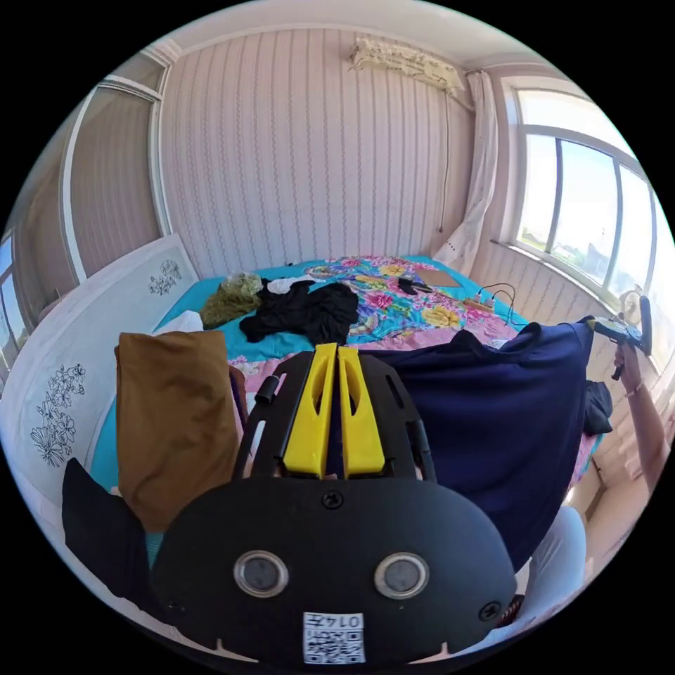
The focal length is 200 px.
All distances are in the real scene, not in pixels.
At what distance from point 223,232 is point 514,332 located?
2084mm

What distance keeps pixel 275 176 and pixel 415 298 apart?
4.362ft

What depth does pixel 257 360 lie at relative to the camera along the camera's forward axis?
0.71 m

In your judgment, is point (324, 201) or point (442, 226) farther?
point (442, 226)

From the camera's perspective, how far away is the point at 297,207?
1303 millimetres

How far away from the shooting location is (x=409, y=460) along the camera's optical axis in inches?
2.37

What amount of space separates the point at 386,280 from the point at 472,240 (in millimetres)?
1171

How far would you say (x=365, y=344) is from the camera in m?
0.77

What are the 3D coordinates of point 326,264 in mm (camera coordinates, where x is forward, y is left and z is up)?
(1492, 96, 631)

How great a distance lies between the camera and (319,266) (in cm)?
146.9

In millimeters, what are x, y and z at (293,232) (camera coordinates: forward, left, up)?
(1427, 364, 903)

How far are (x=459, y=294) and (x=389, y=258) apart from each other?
28.77 inches

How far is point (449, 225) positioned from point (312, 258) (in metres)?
1.41

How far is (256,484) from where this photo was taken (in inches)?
1.90

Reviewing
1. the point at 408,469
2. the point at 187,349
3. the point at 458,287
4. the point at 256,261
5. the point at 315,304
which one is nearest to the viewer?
the point at 408,469

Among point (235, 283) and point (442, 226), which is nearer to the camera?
point (235, 283)

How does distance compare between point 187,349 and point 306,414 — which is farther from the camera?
point 187,349

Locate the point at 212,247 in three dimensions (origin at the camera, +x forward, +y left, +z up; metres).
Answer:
(1.315, 1.031, 0.797)

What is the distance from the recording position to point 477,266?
1.66m

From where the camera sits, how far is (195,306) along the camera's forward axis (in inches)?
40.89

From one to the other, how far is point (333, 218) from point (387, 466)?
1.73m

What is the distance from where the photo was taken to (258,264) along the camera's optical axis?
152.1 cm

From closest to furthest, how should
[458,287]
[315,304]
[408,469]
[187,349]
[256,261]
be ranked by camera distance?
[408,469] < [187,349] < [315,304] < [458,287] < [256,261]
